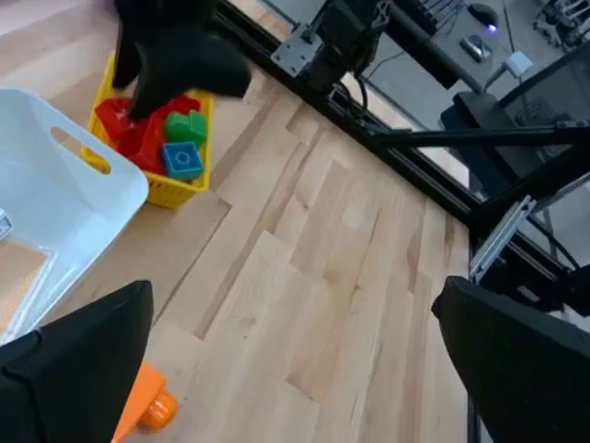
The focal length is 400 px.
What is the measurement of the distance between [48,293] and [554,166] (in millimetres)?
661

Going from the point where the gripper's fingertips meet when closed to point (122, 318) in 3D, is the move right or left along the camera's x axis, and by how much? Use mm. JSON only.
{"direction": "left", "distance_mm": 38}

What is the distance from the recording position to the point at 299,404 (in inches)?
14.48

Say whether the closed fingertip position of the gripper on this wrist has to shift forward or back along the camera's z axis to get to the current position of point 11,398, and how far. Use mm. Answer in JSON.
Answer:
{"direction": "back", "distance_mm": 58}

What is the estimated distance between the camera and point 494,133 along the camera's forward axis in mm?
602

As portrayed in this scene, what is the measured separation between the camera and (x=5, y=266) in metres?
0.267

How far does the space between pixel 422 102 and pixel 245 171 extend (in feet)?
7.979

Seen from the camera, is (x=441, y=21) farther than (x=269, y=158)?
Yes

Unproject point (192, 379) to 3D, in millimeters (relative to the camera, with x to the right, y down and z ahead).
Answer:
(-86, 132, 325)

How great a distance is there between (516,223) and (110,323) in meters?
0.685

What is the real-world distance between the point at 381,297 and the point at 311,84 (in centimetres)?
34.9

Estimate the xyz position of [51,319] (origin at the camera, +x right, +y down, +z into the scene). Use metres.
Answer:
(-0.189, 0.076, 0.290)

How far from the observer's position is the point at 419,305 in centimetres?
53.6

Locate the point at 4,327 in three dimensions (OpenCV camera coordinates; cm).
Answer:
(-19.6, 7.2, 24.9)

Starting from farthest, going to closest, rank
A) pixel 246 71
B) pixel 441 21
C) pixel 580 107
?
pixel 580 107 → pixel 441 21 → pixel 246 71

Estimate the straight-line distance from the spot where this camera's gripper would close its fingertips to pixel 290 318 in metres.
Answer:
0.313

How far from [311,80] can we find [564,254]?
1.959ft

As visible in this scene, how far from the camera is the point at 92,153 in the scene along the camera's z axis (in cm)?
32.1

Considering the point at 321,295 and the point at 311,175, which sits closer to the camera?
the point at 321,295

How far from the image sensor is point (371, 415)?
1.330ft

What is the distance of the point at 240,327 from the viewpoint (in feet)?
1.230

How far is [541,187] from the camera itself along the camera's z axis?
63.3 centimetres

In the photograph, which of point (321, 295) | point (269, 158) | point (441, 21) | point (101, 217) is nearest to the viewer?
point (101, 217)

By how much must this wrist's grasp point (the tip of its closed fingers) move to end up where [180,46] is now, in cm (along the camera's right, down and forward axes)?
(-7.4, -13.2, 13.9)

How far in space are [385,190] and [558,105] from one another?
176.2cm

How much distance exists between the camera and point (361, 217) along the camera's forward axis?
56.8 cm

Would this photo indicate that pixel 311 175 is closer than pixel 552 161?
Yes
